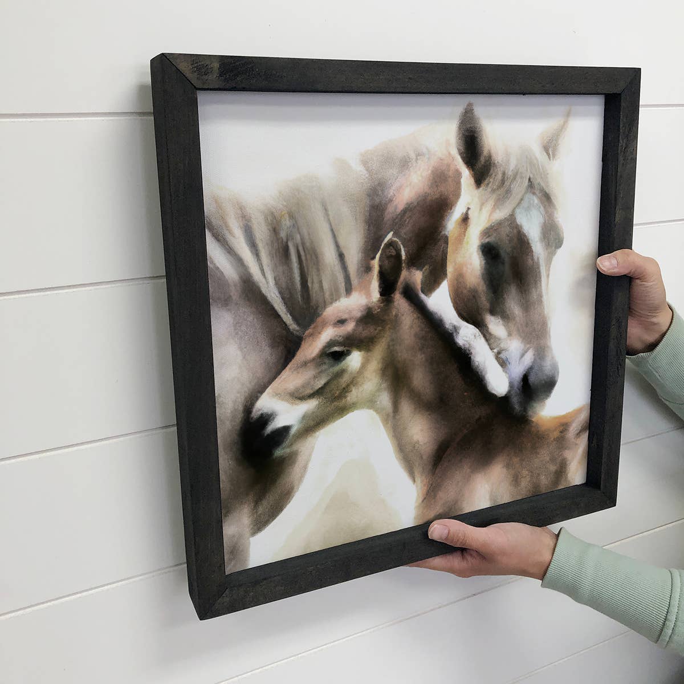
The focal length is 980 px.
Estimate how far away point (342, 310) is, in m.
0.77
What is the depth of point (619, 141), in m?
0.85
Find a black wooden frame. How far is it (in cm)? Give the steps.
Location: (196, 304)
Endpoints: (229, 611), (467, 65)
Size in pixels = √((467 - 229)² + (611 - 65)²) = 596 px
Actual size ≈ 45.6 cm
Distance from the camera = focal length × actual size / size in pixels = 980 × 45.6 / 596 = 75.0 cm
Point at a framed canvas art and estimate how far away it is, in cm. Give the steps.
Location: (385, 304)
Endpoints: (274, 599), (471, 66)
Size in pixels = √((471 - 274)² + (599 - 66)²) = 568 px
Actual size ≈ 45.7 cm
Distance from the camera = focal length × actual size / size in pixels = 980 × 45.7 / 568 = 78.8 cm
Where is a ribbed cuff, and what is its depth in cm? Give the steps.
Location: (611, 584)
Endpoints: (554, 555), (667, 613)
Size in pixels = √((667 - 554)² + (613 - 555)²) = 127 px
Actual size ≈ 11.4 cm
Distance from the camera = focal length × actual size / size in pixels = 980 × 11.4 / 127 = 88.0 cm
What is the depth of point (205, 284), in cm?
70.9
